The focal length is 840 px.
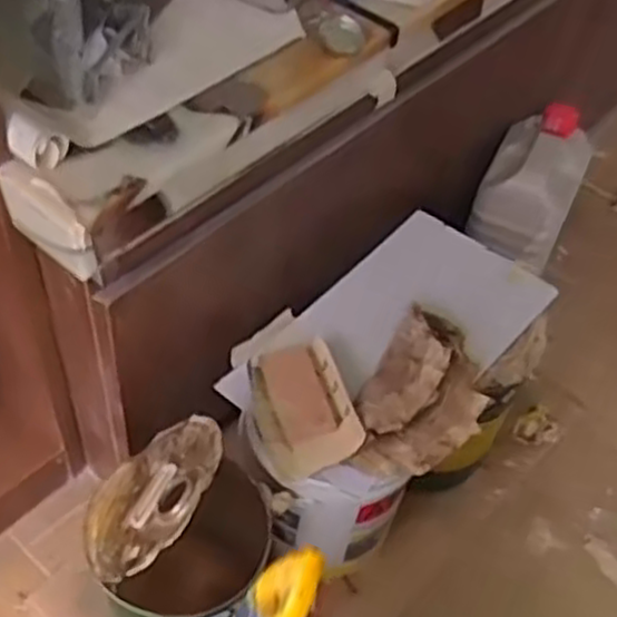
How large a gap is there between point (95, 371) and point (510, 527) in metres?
0.500

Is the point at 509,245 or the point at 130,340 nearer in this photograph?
the point at 130,340

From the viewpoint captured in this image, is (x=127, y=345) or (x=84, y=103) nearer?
(x=84, y=103)

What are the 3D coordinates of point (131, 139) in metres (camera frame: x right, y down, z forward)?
(-0.138, -0.129, 0.663)

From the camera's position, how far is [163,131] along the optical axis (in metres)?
0.673

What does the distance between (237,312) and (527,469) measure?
0.401m

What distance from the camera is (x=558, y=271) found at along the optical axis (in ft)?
4.207

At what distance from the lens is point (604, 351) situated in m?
1.181

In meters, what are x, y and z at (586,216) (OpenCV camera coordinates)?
(0.420, -0.134, 1.361)

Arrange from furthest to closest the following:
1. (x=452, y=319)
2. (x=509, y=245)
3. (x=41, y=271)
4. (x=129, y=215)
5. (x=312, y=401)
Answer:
(x=509, y=245) → (x=452, y=319) → (x=312, y=401) → (x=41, y=271) → (x=129, y=215)

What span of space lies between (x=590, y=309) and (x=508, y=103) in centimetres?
81.4

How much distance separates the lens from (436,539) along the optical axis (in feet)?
3.020

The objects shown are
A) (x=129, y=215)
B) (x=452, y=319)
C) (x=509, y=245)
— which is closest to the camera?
(x=129, y=215)

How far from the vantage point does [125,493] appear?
0.698 metres

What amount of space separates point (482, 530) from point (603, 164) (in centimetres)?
71.1

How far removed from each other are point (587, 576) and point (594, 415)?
0.235 metres

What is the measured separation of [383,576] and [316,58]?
523mm

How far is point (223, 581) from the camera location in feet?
2.782

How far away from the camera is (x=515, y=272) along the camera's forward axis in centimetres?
89.5

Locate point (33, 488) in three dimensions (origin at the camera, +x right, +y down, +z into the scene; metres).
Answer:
(-0.308, 0.201, 0.902)

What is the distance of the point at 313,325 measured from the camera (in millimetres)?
840

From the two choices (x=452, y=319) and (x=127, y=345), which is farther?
(x=452, y=319)

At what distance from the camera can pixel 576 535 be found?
3.141 feet
